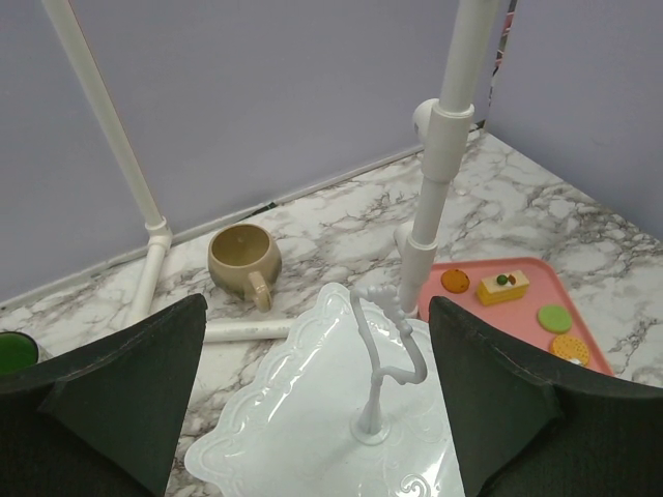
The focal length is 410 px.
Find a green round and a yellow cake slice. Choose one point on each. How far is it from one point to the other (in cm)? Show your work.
Green round: pixel (553, 318), depth: about 56.1 cm
Yellow cake slice: pixel (493, 290), depth: about 56.2 cm
Offset in the image plane: about 9.3 cm
Depth offset = 56.2 - 56.1 = 0.1 cm
Total distance = sqrt(offset in the image plane^2 + depth offset^2) = sqrt(9.3^2 + 0.1^2) = 9.3 cm
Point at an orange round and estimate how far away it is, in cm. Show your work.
Location: (454, 280)
Edge pixels: (441, 281), (469, 281)
Apparent span = 469 - 441 = 28 px
Physical span: about 4.2 cm
Depth = focal length * physical span / apparent span = 410 * 4.2 / 28 = 61.5 cm
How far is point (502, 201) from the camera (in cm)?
74.2
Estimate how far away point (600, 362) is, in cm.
51.6
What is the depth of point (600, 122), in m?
0.718
